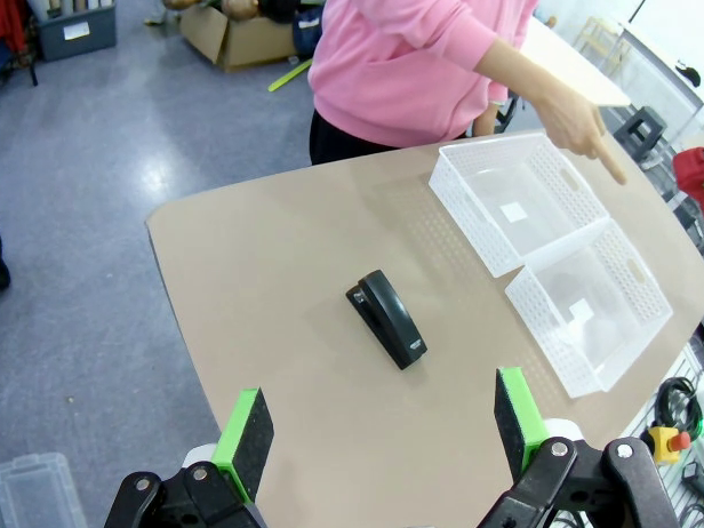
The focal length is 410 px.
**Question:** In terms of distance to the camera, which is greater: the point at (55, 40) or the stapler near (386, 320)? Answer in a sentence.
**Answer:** Of the point at (55, 40) and the stapler near (386, 320), the more distant from the viewpoint is the point at (55, 40).

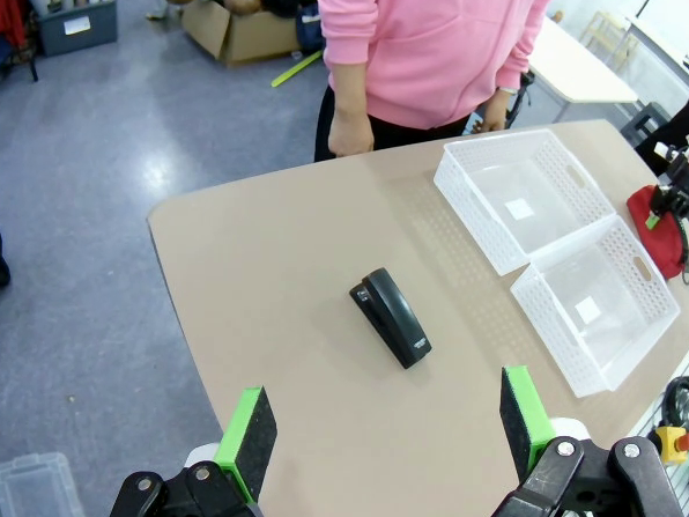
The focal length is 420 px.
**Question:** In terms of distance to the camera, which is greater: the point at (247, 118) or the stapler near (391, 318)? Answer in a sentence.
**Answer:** Of the point at (247, 118) and the stapler near (391, 318), the more distant from the viewpoint is the point at (247, 118).

